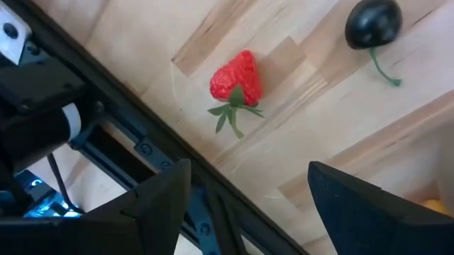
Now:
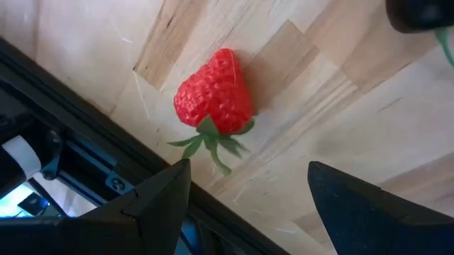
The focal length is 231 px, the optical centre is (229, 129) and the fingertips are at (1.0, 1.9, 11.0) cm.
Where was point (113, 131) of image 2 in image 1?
[143, 108]
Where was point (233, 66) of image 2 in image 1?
[253, 61]
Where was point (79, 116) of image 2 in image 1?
[118, 93]
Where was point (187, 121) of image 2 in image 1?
[222, 94]
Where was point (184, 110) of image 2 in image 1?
[221, 87]
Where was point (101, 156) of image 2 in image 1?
[134, 125]
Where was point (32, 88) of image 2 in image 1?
[86, 67]
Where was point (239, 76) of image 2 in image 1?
[256, 68]
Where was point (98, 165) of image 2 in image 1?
[129, 133]
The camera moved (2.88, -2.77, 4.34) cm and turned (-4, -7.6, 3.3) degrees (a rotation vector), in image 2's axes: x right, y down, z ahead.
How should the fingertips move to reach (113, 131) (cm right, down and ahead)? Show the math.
Match in image 1: (143, 108)
Lens distortion: small
With the camera's turn undone = (143, 108) rotated by (4, 7.6, -3.3) degrees = (174, 97)
Parallax in x = 174 - 113 = 61 px
Pixels from centre = 174 - 229 = -55 px
Depth = (focal length * move right - pixels from centre * move ahead) / parallax = (231 * 2.88 - (-55) * 4.34) / 61 = (665.28 - (-238.7)) / 61 = 903.98 / 61 = 14.8 cm
Right of the camera = (x - centre x) * depth / focal length = (113 - 229) * 14.8 / 231 = -7.4 cm
Down from the camera = (y - centre y) * depth / focal length = (131 - 129) * 14.8 / 231 = 0.1 cm
Offset = (right, down, depth) - fingertips = (-7.4, 0.1, 14.8) - (1.0, 1.9, 11.0) = (-8.4, -1.8, 3.8) cm
Would the fingertips close on that exact spot? no
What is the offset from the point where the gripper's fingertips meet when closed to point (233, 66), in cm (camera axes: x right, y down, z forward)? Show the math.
Match in image 1: (253, 61)
Lens distortion: small
With the camera's turn undone = (253, 61) rotated by (4, 7.6, -3.3) degrees = (281, 39)
Parallax in x = 281 - 233 = 48 px
Pixels from centre = 281 - 229 = 52 px
Depth = (focal length * move right - pixels from centre * move ahead) / parallax = (231 * 2.88 - 52 * 4.34) / 48 = (665.28 - 225.68) / 48 = 439.6 / 48 = 9.2 cm
Right of the camera = (x - centre x) * depth / focal length = (233 - 229) * 9.2 / 231 = 0.2 cm
Down from the camera = (y - centre y) * depth / focal length = (66 - 129) * 9.2 / 231 = -2.5 cm
Offset = (right, down, depth) - fingertips = (0.2, -2.5, 9.2) - (1.0, 1.9, 11.0) = (-0.8, -4.4, -1.8) cm
Would the fingertips close on that exact spot? no
